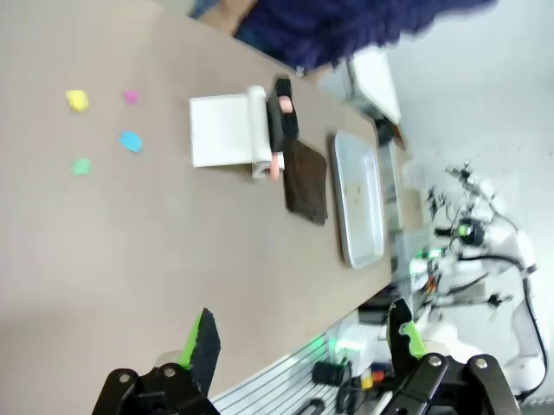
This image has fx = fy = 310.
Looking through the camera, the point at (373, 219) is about 100 cm away.
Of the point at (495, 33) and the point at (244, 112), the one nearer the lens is the point at (244, 112).
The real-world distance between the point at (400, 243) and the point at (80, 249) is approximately 207 cm.
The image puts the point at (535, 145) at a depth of 264 cm.
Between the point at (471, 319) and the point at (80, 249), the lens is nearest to the point at (80, 249).
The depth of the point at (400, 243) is 206 cm.
